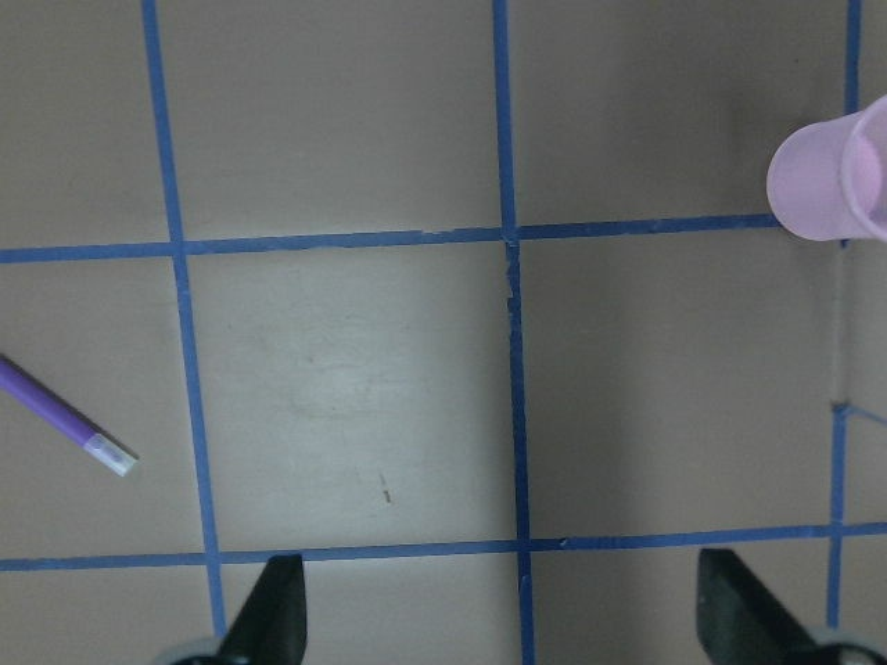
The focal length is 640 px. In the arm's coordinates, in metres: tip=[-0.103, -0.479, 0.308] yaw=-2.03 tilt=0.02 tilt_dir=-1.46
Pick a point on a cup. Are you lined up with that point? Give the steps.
Cup: at (826, 187)
Spot straight below the gripper: (461, 368)
Gap right in the image ≈ 0.218 m
Gap up in the image ≈ 0.116 m
Image right, in the arm's axes = (cos(yaw), sin(yaw)) = (cos(-2.03), sin(-2.03)) = (-0.443, -0.896)
Image up, in the arm's axes = (-sin(yaw), cos(yaw)) = (0.896, -0.443)
Move = gap right × image right + gap up × image up = 0.218 × (-0.443, -0.896) + 0.116 × (0.896, -0.443) = (0.007, -0.247) m
Target = tip + move = (-0.103, -0.479) + (0.007, -0.247) = (-0.096, -0.726) m
Distance to move = √(0.007² + (-0.247)²) = 0.247 m
Lined up (within 0.02 m)? 0.247 ≥ 0.02, so no
